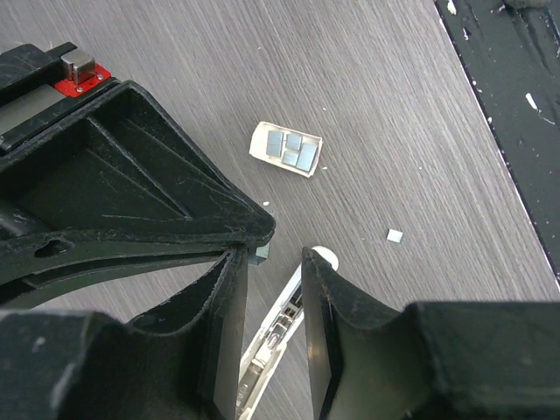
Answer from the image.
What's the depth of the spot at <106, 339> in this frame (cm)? It's roughly 3.4cm from the lens.
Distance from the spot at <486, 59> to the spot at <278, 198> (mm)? Roughly 196mm.
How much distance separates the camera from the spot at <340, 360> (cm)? 6.2cm.
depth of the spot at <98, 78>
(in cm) It's 12.4cm away.
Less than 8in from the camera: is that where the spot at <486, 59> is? no
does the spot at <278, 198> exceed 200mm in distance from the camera yes
